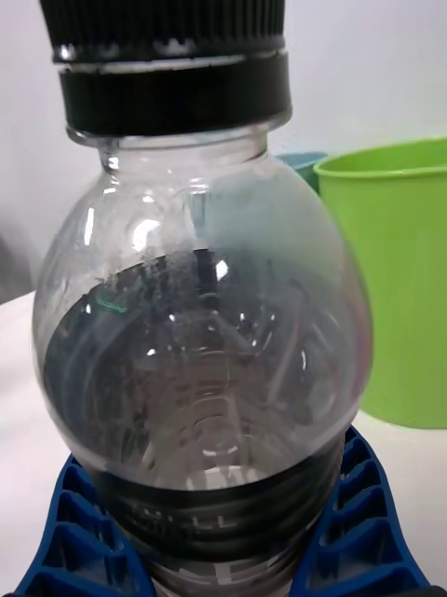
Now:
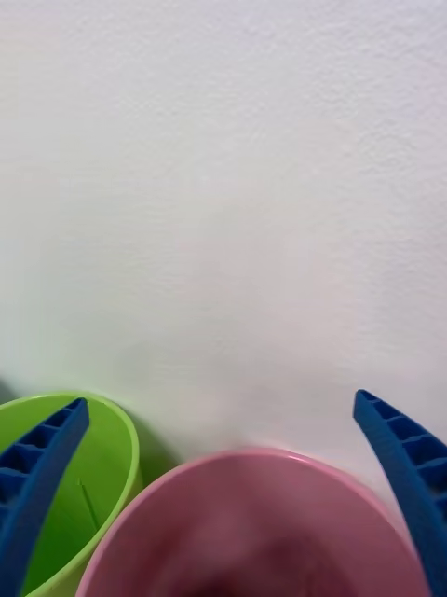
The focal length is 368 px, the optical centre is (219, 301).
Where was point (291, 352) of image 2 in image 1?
out of view
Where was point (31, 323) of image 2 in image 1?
[377, 89]
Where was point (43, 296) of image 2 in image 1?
[406, 47]
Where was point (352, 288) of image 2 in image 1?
out of view
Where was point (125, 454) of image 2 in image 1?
out of view
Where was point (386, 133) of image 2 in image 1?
out of view
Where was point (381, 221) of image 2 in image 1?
out of view
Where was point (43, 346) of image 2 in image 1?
[383, 112]
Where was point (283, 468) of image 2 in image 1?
out of view
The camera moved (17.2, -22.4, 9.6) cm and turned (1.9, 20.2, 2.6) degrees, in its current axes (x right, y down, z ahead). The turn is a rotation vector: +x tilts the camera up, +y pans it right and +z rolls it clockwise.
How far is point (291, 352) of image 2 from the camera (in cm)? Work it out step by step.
Match in image 1: out of view, so can't triangulate
Depth by eye ≈ 20.8 cm
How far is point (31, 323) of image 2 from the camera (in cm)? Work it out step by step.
Match in image 1: (377, 89)
Lens distortion: small
Without the rotation = (377, 89) rotated by (-1.9, -20.2, -2.6) degrees = (229, 117)
Shift in y = 117 - 323 = -206 px
Pixels from centre = 117 - 301 = -184 px
Depth = (focal length * move down - pixels from centre * move ahead) / shift = (368 * (-22.4) - (-184) * 9.6) / (-206) = (-8243.2 - (-1766.4)) / (-206) = -6476.8 / (-206) = 31.4 cm
